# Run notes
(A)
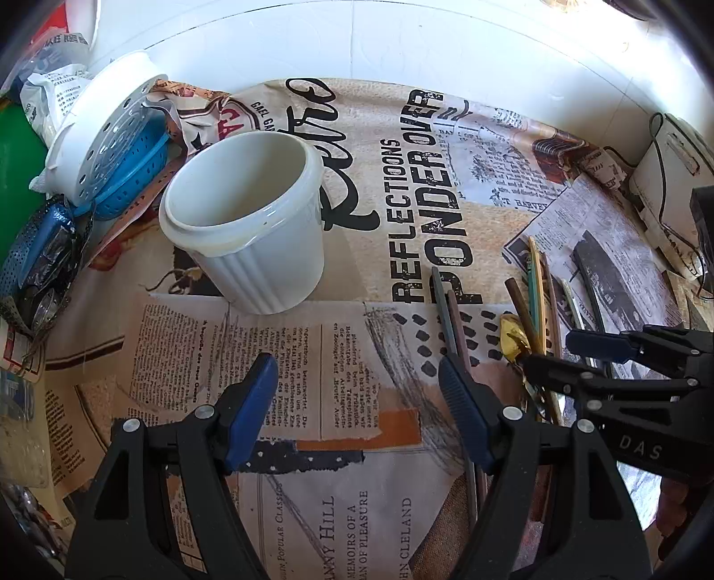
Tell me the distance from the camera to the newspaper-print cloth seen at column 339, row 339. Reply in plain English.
The camera is 7.0 inches from the newspaper-print cloth seen at column 339, row 339.

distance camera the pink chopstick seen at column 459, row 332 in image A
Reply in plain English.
Depth: 6.9 inches.

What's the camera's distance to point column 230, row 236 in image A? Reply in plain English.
That's 4.0 inches.

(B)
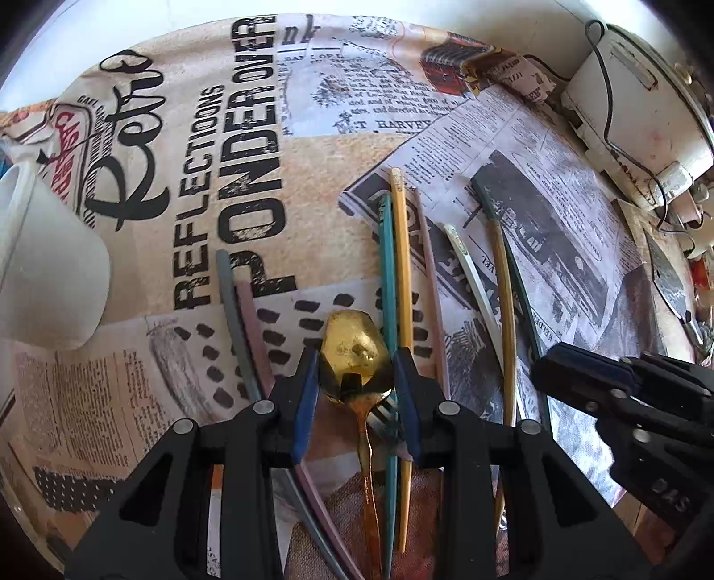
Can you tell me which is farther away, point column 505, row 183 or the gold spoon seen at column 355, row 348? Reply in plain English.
Probably point column 505, row 183.

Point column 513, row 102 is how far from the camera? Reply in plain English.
Roughly 9.6 inches.

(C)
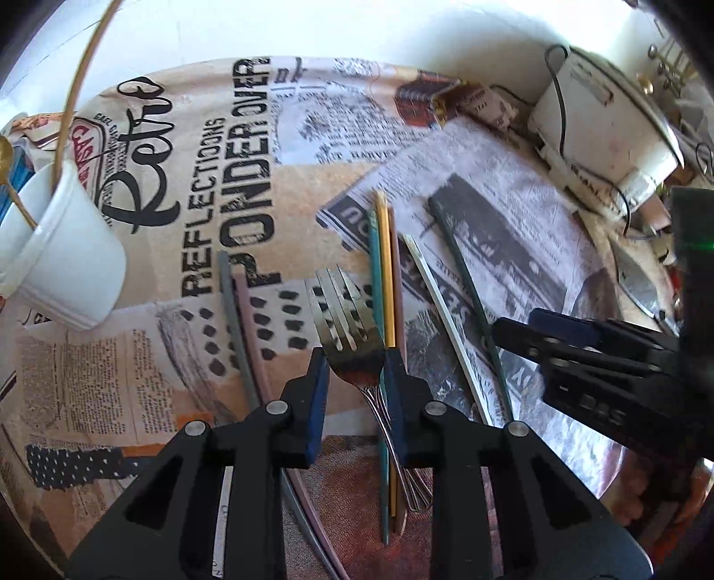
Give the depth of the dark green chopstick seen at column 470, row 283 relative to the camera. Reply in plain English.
7.7 inches from the camera.

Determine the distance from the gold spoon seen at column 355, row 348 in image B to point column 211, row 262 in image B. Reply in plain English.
About 3.5 inches, straight-line.

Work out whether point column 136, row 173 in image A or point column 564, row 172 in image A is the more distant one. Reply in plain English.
Looks like point column 564, row 172 in image A.

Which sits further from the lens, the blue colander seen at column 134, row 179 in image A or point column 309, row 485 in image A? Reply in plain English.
The blue colander seen at column 134, row 179 in image A.

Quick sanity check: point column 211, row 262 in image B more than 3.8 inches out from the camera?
yes

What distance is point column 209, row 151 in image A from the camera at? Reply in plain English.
Approximately 5.2 inches.

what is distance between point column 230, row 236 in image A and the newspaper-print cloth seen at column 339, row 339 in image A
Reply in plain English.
About 4.0 inches.

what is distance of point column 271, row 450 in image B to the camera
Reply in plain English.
Approximately 2.5 inches.

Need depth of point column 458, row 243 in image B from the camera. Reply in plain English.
Looks like 6.1 inches.

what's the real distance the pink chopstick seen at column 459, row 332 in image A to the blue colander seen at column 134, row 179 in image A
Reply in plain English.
Around 13.4 inches.

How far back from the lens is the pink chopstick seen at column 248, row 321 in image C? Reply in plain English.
Looks like 6.1 inches.

